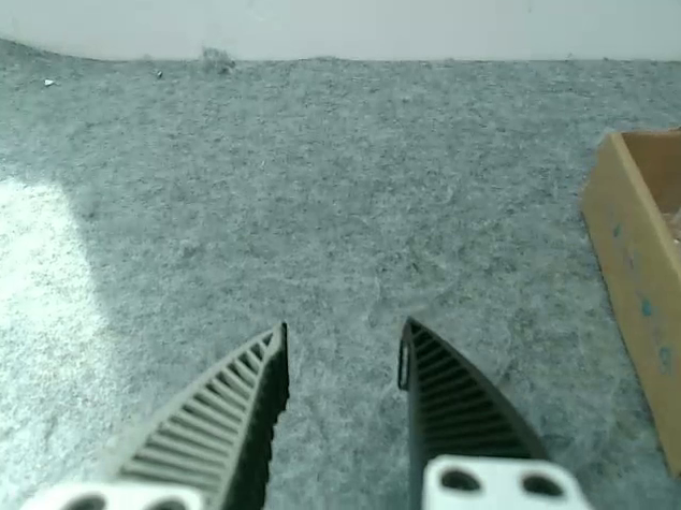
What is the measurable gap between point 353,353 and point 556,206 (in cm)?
13.3

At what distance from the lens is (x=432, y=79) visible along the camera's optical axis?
348mm

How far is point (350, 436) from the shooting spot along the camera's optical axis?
0.588 feet

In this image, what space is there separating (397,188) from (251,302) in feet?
0.326

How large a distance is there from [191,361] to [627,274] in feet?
0.601

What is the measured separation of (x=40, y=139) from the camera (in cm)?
31.8

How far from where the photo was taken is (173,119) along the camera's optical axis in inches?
12.68

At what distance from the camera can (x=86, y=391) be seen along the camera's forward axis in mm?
199

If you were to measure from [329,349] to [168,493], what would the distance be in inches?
5.23

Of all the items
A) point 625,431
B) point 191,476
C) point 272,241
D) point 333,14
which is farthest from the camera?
point 333,14

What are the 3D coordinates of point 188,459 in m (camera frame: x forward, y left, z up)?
(0.082, 0.026, -0.034)

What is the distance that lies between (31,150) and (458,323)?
282 millimetres

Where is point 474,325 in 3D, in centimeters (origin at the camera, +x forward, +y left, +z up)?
(20.4, -5.6, -3.0)

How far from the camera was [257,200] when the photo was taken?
0.853ft

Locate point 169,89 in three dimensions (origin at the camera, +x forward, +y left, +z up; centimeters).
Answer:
(35.3, 12.4, 11.9)

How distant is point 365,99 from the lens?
0.328 m

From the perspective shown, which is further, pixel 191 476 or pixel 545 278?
pixel 545 278

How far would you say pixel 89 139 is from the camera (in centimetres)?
31.5

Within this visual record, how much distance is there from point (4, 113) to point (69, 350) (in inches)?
9.07

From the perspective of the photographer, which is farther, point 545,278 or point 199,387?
point 545,278

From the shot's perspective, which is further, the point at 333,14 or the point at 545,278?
the point at 333,14

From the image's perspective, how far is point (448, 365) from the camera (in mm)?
106

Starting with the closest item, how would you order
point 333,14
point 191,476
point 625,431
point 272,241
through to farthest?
point 191,476
point 625,431
point 272,241
point 333,14
